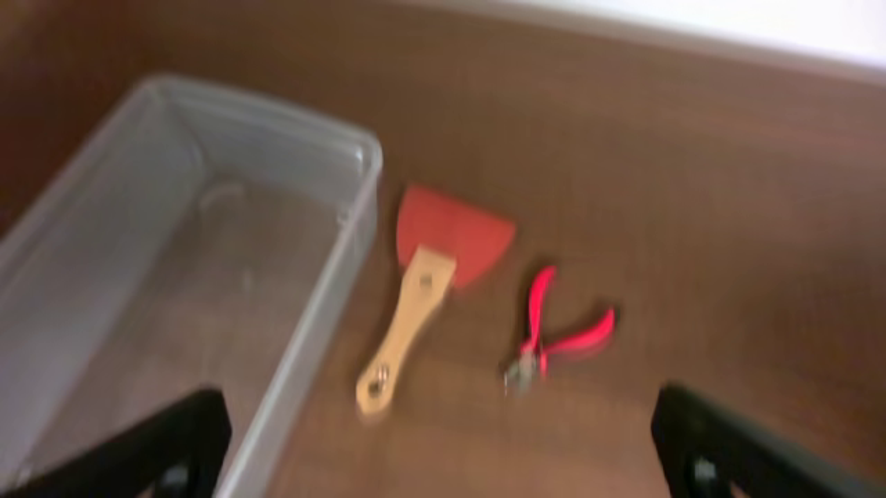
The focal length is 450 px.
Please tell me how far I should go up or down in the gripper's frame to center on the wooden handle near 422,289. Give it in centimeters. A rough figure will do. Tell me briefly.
It's 11 centimeters down.
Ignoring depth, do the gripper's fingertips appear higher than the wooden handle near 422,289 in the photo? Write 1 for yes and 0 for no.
0.
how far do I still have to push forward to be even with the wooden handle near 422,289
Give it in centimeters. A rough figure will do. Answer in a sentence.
The axial distance from the jaws to the wooden handle near 422,289 is 23 centimeters.
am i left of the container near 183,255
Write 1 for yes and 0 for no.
0
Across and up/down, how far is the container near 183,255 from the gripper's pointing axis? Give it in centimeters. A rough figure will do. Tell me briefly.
Move the gripper 22 centimeters left and 9 centimeters down.
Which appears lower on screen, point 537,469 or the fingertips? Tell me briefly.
Point 537,469 is lower in the 2D image.
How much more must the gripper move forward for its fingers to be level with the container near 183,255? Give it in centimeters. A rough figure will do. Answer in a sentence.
The along-axis distance from the fingertips to the container near 183,255 works out to 26 centimeters.
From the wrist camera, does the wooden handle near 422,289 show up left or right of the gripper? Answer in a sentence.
In the photo, the wooden handle near 422,289 is found to the left of the gripper.
